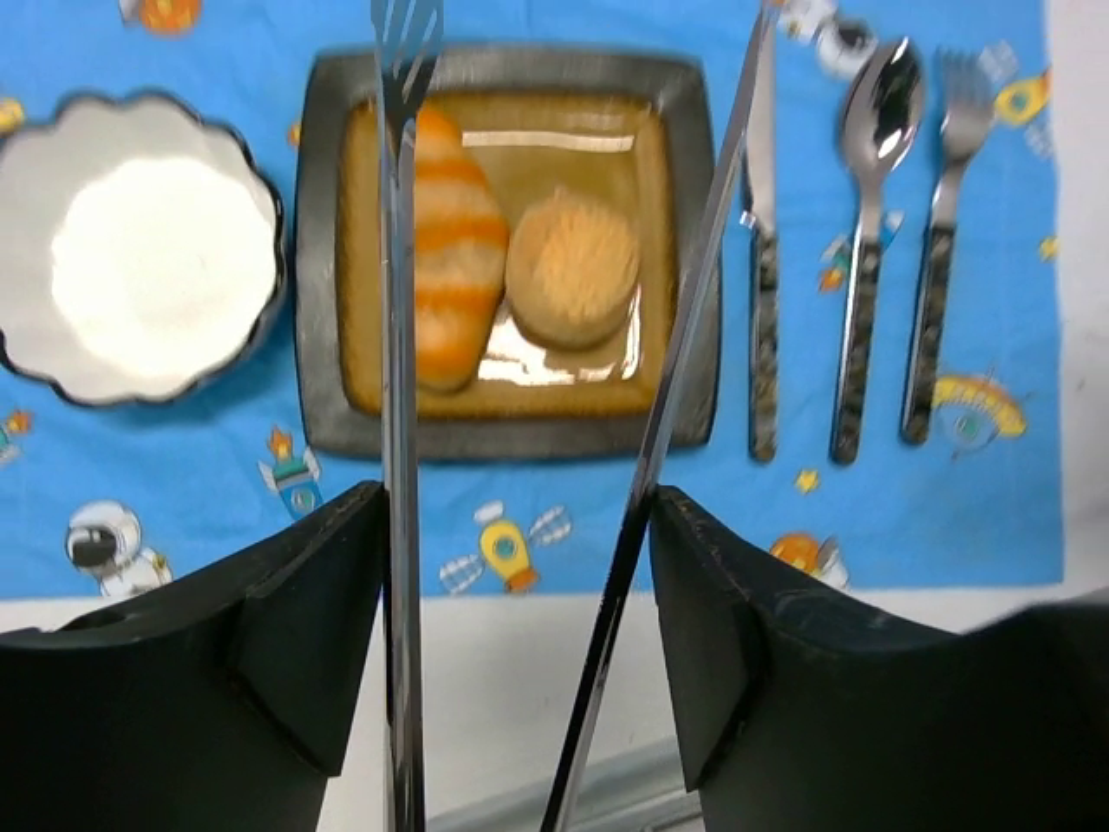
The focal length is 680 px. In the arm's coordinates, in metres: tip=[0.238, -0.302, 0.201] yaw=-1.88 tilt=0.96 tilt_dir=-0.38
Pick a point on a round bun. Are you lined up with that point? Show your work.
Round bun: at (574, 266)
Going straight down, the gripper lands at: (497, 483)
Gap right in the image ≈ 0.032 m
Gap up in the image ≈ 0.096 m
Image right, in the arm's axes = (cos(yaw), sin(yaw)) = (cos(-1.88), sin(-1.88)) = (-0.304, -0.953)
Image up, in the arm's axes = (-sin(yaw), cos(yaw)) = (0.953, -0.304)
Move = gap right * image right + gap up * image up = 0.032 * (-0.304, -0.953) + 0.096 * (0.953, -0.304) = (0.082, -0.060) m
Goal = tip + move = (0.238, -0.302) + (0.082, -0.060) = (0.320, -0.362) m
Length of the move = sqrt(0.082^2 + (-0.060)^2) = 0.102 m
Lined up (within 0.02 m)? 0.102 >= 0.02, so no
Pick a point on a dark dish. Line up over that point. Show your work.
Dark dish: at (520, 439)
Going straight down, the gripper lands at: (497, 483)
Gap right in the image ≈ 0.010 m
Gap up in the image ≈ 0.021 m
Image right, in the arm's axes = (cos(yaw), sin(yaw)) = (cos(-1.88), sin(-1.88)) = (-0.304, -0.953)
Image up, in the arm's axes = (-sin(yaw), cos(yaw)) = (0.953, -0.304)
Move = gap right * image right + gap up * image up = 0.010 * (-0.304, -0.953) + 0.021 * (0.953, -0.304) = (0.017, -0.016) m
Goal = tip + move = (0.238, -0.302) + (0.017, -0.016) = (0.255, -0.318) m
Length of the move = sqrt(0.017^2 + (-0.016)^2) = 0.023 m
Already lined up (within 0.02 m)? 0.023 >= 0.02, so no
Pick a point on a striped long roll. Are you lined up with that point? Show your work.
Striped long roll: at (460, 260)
Going straight down, the gripper lands at: (497, 483)
Gap right in the image ≈ -0.018 m
Gap up in the image ≈ 0.099 m
Image right, in the arm's axes = (cos(yaw), sin(yaw)) = (cos(-1.88), sin(-1.88)) = (-0.304, -0.953)
Image up, in the arm's axes = (-sin(yaw), cos(yaw)) = (0.953, -0.304)
Move = gap right * image right + gap up * image up = -0.018 * (-0.304, -0.953) + 0.099 * (0.953, -0.304) = (0.100, -0.013) m
Goal = tip + move = (0.238, -0.302) + (0.100, -0.013) = (0.338, -0.315) m
Length of the move = sqrt(0.100^2 + (-0.013)^2) = 0.101 m
Lined up (within 0.02 m)? 0.101 >= 0.02, so no
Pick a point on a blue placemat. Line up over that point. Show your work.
Blue placemat: at (191, 467)
Going straight down, the gripper lands at: (497, 483)
Gap right in the image ≈ -0.149 m
Gap up in the image ≈ 0.007 m
Image right, in the arm's axes = (cos(yaw), sin(yaw)) = (cos(-1.88), sin(-1.88)) = (-0.304, -0.953)
Image up, in the arm's axes = (-sin(yaw), cos(yaw)) = (0.953, -0.304)
Move = gap right * image right + gap up * image up = -0.149 * (-0.304, -0.953) + 0.007 * (0.953, -0.304) = (0.052, 0.140) m
Goal = tip + move = (0.238, -0.302) + (0.052, 0.140) = (0.290, -0.162) m
Length of the move = sqrt(0.052^2 + 0.140^2) = 0.149 m
Already lined up (within 0.02 m)? 0.149 >= 0.02, so no
